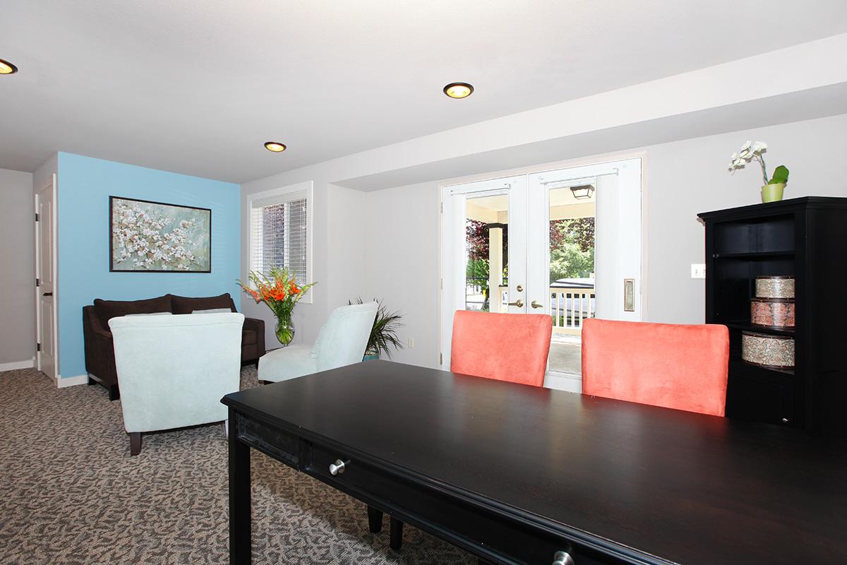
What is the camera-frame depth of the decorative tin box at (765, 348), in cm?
238.9
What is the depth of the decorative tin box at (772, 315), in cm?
239.5
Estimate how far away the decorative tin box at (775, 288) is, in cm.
240.2
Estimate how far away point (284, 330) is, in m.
3.676
